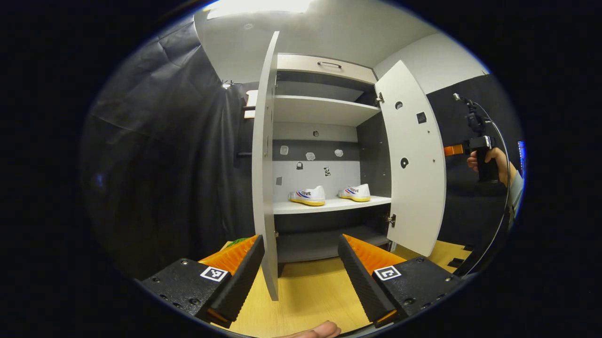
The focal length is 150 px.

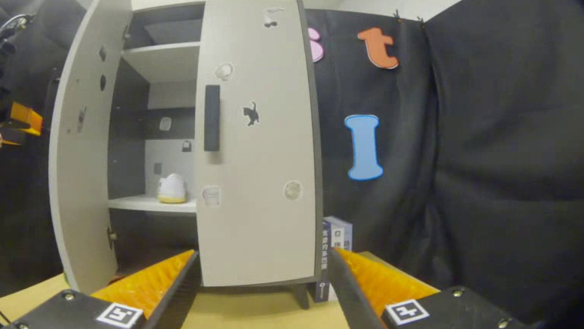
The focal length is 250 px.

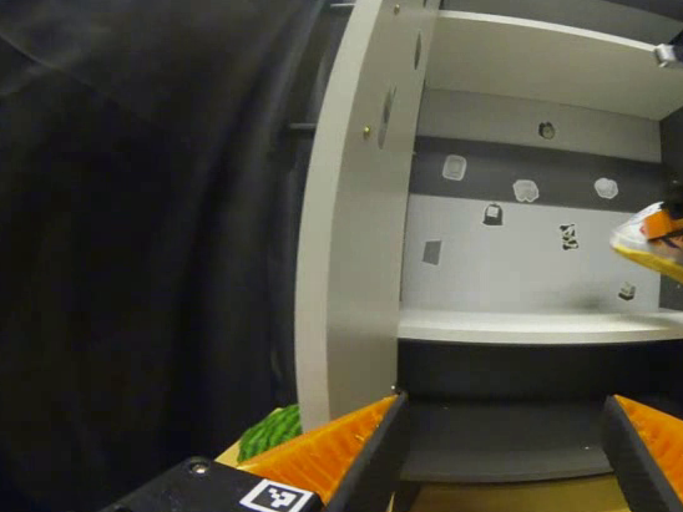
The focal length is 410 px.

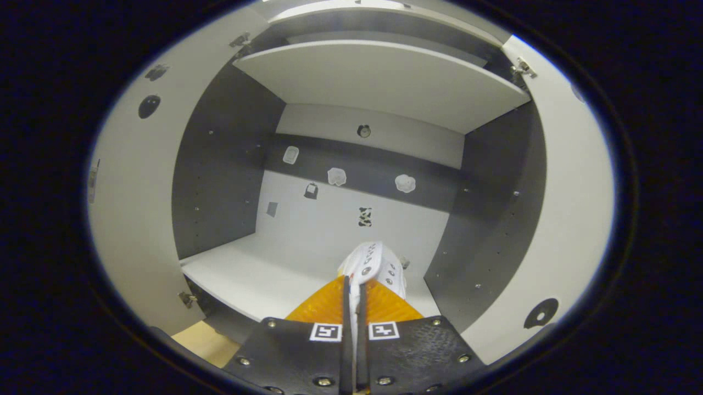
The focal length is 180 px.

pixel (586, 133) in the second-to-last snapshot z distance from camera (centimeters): 59
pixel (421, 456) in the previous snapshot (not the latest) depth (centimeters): 40
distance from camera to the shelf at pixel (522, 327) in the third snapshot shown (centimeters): 41
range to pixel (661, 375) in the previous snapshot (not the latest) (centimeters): 50
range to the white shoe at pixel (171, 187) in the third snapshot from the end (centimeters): 53
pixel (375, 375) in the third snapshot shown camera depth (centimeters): 28
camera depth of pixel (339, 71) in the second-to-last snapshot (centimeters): 17
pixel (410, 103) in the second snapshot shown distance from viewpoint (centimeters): 107
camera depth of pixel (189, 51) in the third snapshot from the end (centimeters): 57
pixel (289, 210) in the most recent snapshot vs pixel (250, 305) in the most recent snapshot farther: pixel (289, 210) in the most recent snapshot
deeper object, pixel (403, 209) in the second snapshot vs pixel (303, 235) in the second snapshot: pixel (403, 209) in the second snapshot
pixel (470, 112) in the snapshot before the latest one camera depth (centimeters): 64
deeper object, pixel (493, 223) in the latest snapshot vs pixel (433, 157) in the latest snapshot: pixel (433, 157) in the latest snapshot
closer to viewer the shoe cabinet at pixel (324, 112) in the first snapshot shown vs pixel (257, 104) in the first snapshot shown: pixel (257, 104) in the first snapshot shown
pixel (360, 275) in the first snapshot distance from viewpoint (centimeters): 7
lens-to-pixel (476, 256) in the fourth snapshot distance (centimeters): 22
